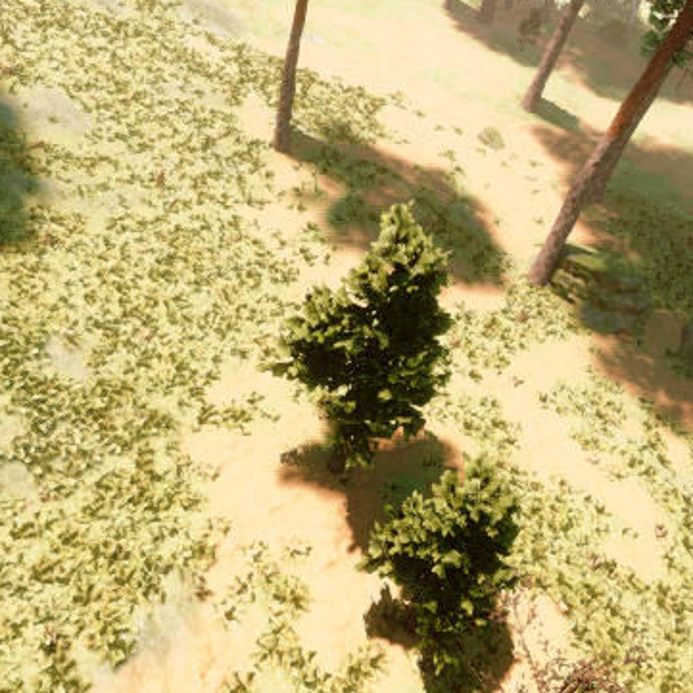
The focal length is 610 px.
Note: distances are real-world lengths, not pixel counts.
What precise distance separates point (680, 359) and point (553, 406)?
25.2 ft

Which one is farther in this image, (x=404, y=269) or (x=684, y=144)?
(x=684, y=144)

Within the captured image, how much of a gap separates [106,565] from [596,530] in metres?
13.8

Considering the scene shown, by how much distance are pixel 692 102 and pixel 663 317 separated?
31808 mm

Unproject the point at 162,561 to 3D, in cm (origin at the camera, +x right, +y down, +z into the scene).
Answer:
(-438, 500, 1607)

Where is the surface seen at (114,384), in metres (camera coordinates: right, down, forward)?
(-6.77, 0.96, 18.84)

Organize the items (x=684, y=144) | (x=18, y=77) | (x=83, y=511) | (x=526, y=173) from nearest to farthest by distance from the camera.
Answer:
(x=83, y=511)
(x=18, y=77)
(x=526, y=173)
(x=684, y=144)

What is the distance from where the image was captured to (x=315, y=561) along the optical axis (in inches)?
664

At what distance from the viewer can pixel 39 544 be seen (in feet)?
51.2

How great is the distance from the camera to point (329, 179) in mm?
28266

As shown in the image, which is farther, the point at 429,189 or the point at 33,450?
the point at 429,189

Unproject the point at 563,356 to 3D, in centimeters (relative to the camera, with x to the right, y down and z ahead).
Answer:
(896, 24, 2514)

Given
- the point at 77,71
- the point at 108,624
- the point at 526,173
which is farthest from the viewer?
the point at 526,173

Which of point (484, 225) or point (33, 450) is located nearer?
point (33, 450)

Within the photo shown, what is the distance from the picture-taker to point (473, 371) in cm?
2337

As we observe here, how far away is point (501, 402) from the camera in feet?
74.7

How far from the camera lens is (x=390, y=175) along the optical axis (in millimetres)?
30020

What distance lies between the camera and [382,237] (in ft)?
42.8

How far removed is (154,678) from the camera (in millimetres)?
14427

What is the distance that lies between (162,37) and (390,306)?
80.9ft

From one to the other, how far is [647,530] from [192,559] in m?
13.7

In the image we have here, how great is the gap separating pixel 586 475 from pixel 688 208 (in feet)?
75.4

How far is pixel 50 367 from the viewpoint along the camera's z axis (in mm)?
18184
